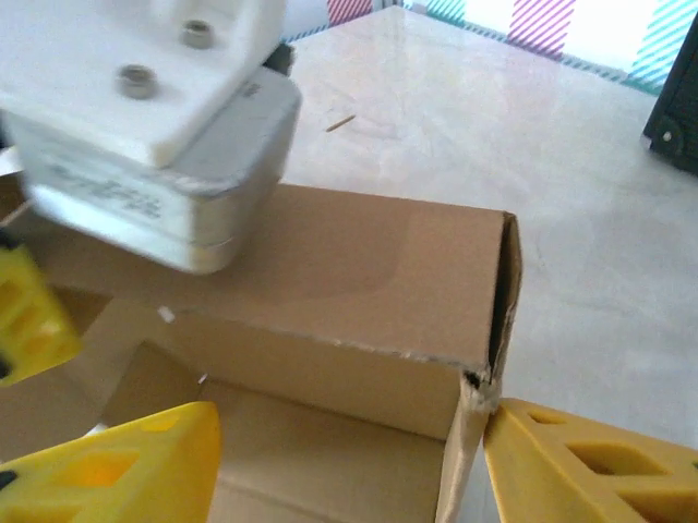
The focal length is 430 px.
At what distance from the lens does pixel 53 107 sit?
0.202ft

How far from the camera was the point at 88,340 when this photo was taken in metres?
0.18

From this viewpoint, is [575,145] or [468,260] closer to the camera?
[468,260]

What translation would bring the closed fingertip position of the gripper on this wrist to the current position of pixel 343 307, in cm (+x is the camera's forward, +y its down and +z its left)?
(0.0, -2.5, 0.2)

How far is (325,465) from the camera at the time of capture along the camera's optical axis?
21.9cm

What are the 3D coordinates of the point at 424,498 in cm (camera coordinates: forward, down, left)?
(20.5, 11.3, -3.9)

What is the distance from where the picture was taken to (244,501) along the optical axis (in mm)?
214

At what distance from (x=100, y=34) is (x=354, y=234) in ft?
0.21

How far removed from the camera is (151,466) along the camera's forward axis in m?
0.07

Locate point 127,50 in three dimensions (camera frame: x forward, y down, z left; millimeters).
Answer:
(70, -35, 36)

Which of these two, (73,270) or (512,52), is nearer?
(73,270)

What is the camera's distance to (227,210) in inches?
2.85

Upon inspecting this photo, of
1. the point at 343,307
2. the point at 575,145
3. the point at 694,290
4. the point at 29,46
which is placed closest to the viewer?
the point at 29,46

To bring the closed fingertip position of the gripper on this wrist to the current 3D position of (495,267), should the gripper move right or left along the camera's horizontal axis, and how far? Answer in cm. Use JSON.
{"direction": "right", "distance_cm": 3.2}

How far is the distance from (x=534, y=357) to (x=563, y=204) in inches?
5.84

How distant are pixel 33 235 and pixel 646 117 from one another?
495mm

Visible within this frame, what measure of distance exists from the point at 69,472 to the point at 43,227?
8.0 cm

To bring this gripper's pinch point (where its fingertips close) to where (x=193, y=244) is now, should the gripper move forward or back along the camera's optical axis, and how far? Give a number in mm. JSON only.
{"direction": "back", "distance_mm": 18}

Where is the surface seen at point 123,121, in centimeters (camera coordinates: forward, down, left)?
(6.3, -2.1, 3.3)

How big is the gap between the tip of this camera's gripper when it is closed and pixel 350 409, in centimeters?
13.7

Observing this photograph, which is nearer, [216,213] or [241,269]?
[216,213]

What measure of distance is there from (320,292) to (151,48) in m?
0.06

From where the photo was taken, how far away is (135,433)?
0.08 metres

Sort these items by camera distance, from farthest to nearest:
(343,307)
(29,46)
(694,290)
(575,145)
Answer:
(575,145) → (694,290) → (343,307) → (29,46)

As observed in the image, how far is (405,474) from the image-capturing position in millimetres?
212

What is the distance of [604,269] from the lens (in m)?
0.29

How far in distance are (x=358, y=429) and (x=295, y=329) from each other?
15.7cm
